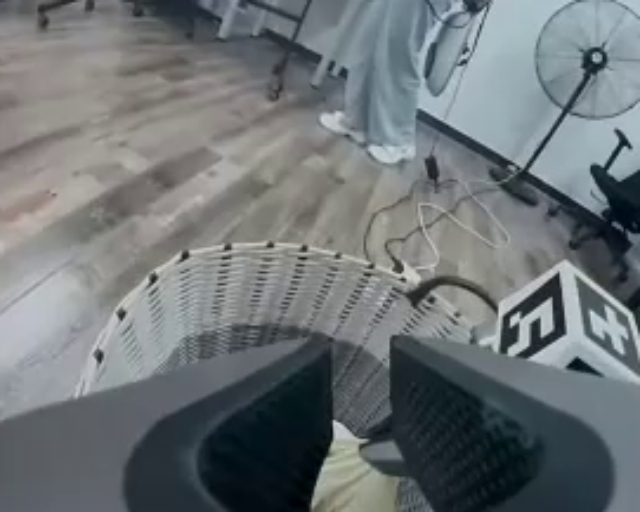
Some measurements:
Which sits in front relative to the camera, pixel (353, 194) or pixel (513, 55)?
pixel (353, 194)

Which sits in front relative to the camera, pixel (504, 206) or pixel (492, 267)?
pixel (492, 267)

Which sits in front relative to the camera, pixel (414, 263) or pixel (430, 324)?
pixel (430, 324)

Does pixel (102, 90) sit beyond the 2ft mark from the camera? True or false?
true

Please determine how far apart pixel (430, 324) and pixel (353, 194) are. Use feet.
3.2ft

